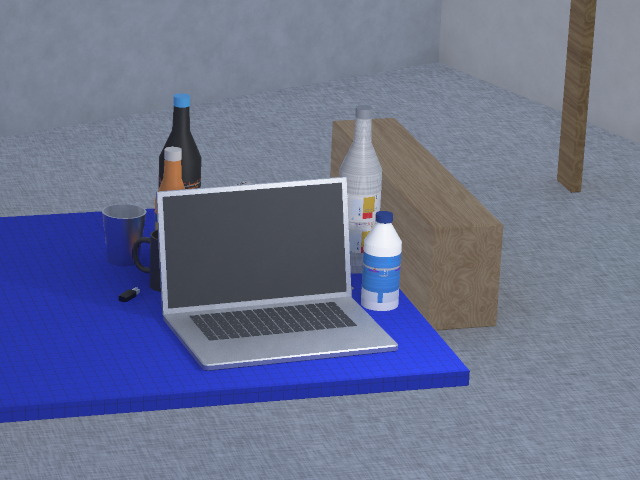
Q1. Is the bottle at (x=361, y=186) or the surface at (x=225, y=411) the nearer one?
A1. bottle at (x=361, y=186)

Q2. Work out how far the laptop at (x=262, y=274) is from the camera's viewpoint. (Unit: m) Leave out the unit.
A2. 4.47

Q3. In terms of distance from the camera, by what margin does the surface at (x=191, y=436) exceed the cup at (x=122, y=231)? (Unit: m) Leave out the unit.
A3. 1.16

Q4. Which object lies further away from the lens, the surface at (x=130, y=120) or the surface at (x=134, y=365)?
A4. surface at (x=130, y=120)

